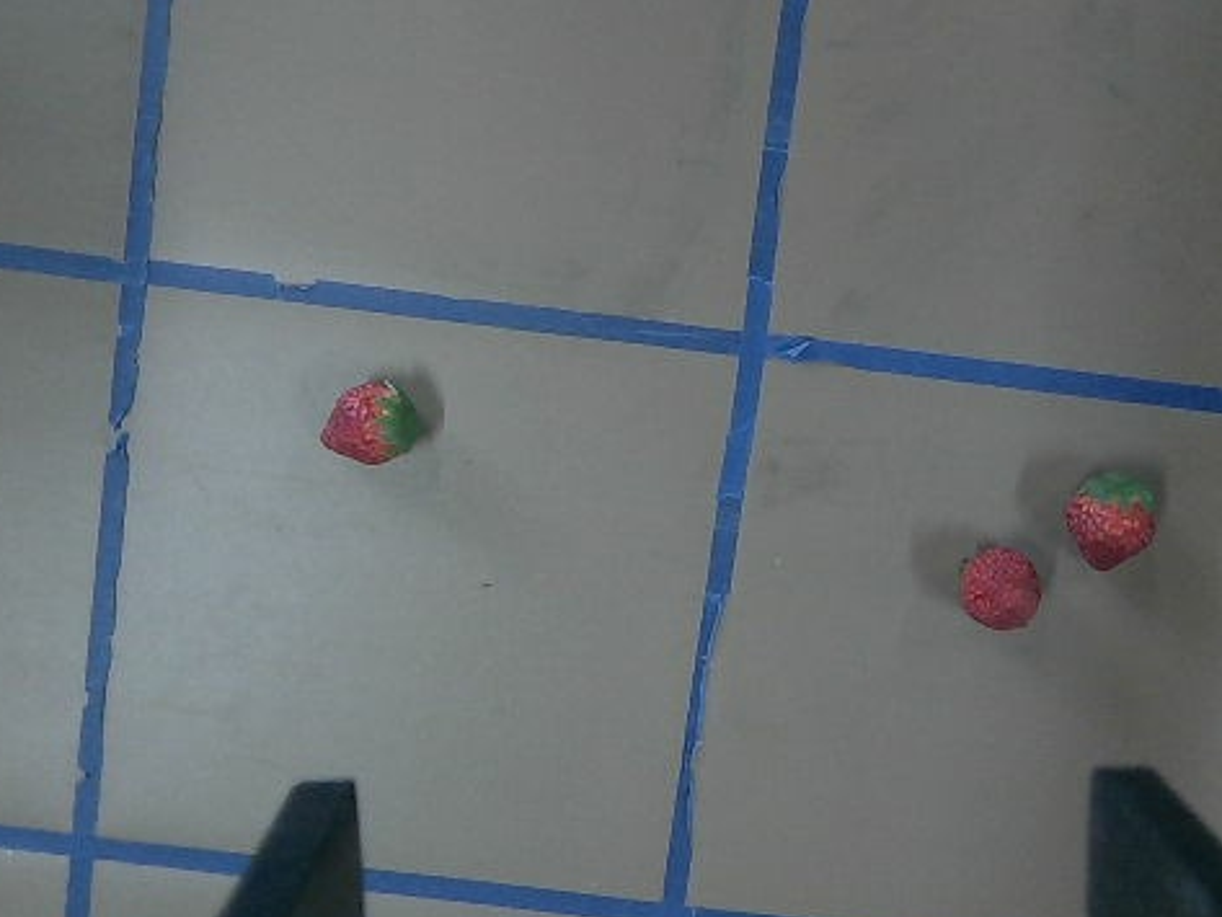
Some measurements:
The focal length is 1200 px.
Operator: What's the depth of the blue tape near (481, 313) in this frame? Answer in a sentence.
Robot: The distance from the camera to the blue tape near (481, 313) is 469 mm.
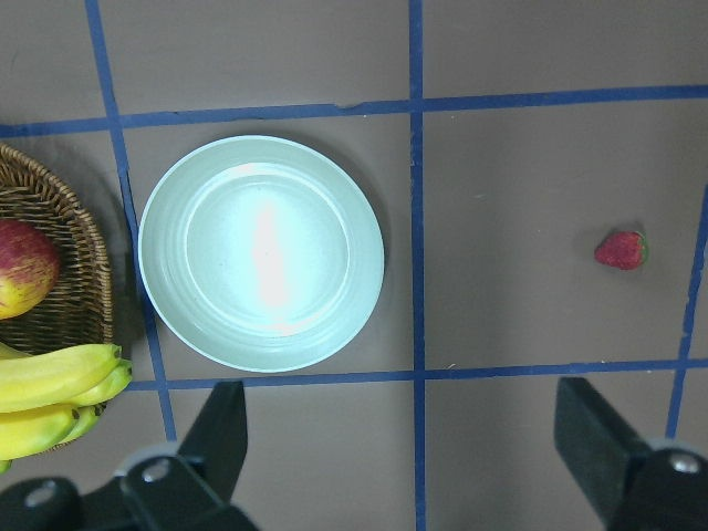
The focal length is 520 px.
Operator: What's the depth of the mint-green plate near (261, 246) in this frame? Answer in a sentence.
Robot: The distance from the camera to the mint-green plate near (261, 246) is 427 mm.
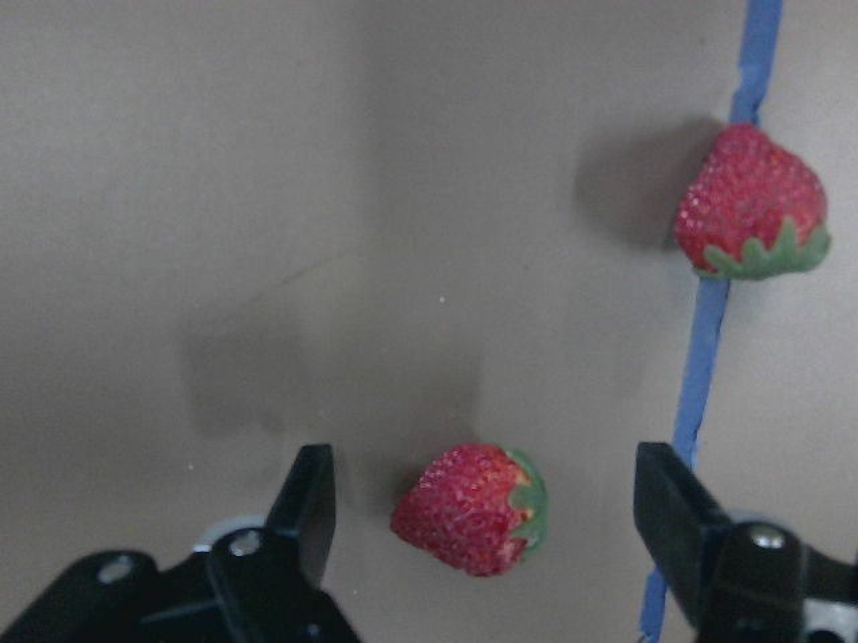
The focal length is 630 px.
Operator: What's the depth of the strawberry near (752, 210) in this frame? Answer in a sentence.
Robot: The distance from the camera to the strawberry near (752, 210) is 133 mm.
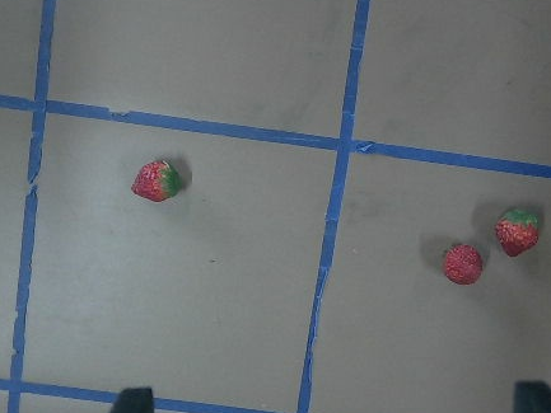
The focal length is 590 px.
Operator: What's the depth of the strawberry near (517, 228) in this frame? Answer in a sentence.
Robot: The distance from the camera to the strawberry near (517, 228) is 457 mm.
